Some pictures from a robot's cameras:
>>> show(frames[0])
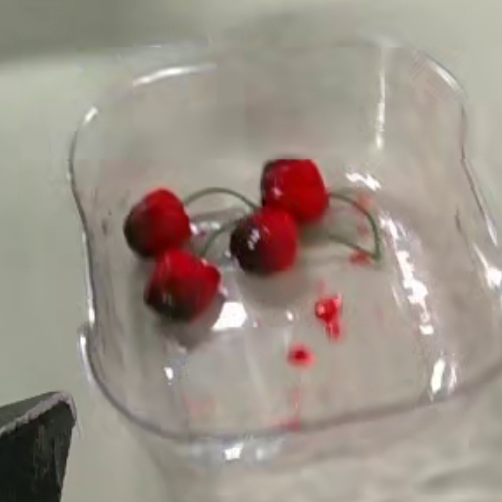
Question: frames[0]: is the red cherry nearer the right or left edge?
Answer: Left.

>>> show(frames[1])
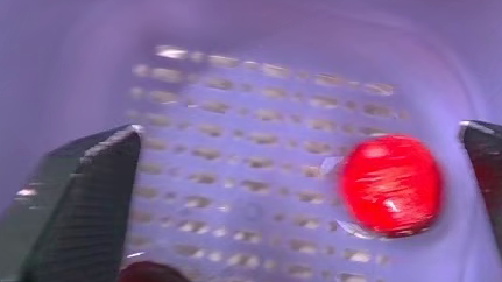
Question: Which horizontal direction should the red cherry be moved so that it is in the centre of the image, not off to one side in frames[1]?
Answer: Left.

